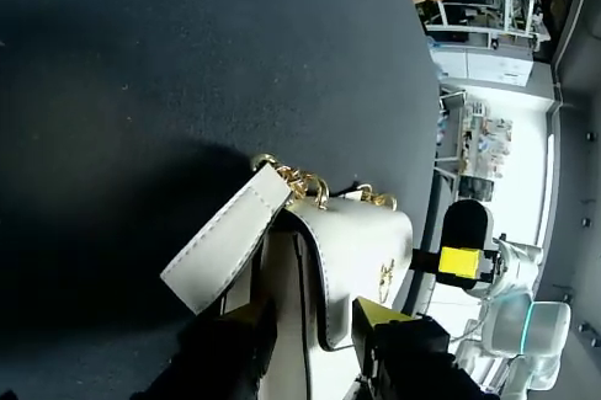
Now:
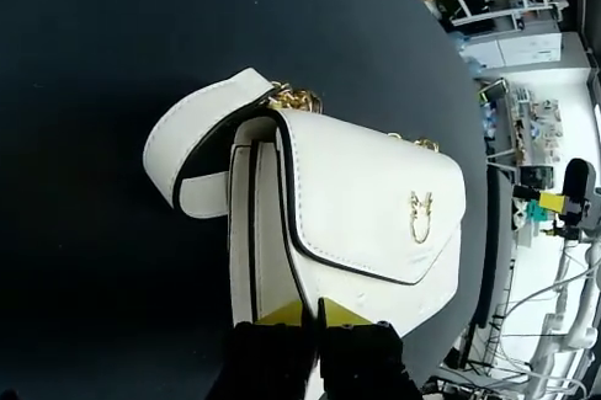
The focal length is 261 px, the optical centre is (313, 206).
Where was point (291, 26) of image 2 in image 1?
out of view
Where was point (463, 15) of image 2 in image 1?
[439, 22]
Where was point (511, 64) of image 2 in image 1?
[474, 78]
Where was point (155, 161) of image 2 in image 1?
moved
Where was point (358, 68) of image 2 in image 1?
[343, 57]
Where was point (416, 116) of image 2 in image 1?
[384, 115]
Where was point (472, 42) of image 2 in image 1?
[440, 49]
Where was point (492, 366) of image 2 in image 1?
hidden
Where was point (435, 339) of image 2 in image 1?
hidden
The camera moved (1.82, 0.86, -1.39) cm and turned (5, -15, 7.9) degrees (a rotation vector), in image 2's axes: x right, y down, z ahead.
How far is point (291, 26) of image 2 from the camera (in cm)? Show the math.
Same point in image 1: out of view, so can't triangulate
Depth ≈ 14.6 cm
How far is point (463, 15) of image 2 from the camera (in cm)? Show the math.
Same point in image 1: (439, 22)
Lens distortion: too large to triangulate
Depth ≈ 234.3 cm
